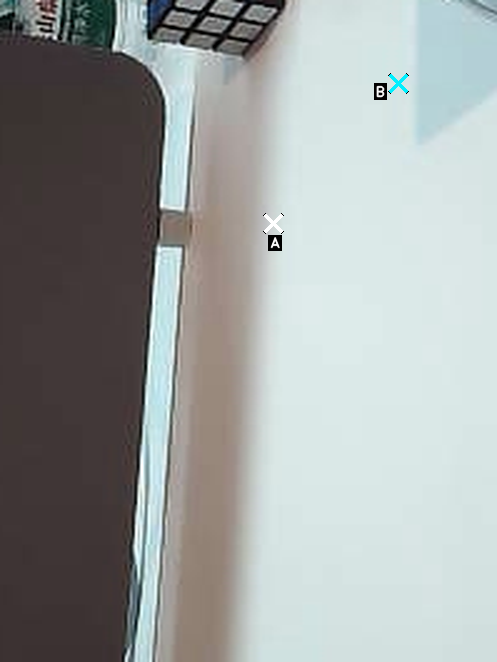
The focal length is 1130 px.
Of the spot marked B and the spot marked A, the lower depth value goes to the spot marked B.
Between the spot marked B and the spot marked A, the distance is thirteen centimetres.
